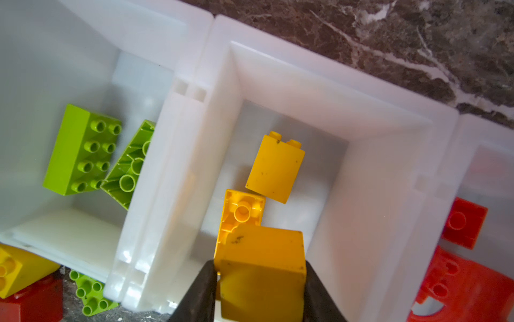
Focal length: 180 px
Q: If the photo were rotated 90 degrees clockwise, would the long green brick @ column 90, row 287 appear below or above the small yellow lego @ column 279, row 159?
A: Above.
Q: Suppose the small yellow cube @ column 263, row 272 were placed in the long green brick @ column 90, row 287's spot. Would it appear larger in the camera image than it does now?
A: No.
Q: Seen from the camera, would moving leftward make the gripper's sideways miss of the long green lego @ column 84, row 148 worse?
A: No.
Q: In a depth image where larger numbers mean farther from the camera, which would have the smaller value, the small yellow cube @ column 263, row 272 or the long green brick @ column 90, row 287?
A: The small yellow cube.
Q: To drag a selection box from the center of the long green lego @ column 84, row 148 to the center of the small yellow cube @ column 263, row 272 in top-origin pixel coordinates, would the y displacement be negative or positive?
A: Positive.
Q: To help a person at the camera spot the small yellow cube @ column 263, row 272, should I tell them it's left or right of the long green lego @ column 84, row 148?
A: Right.
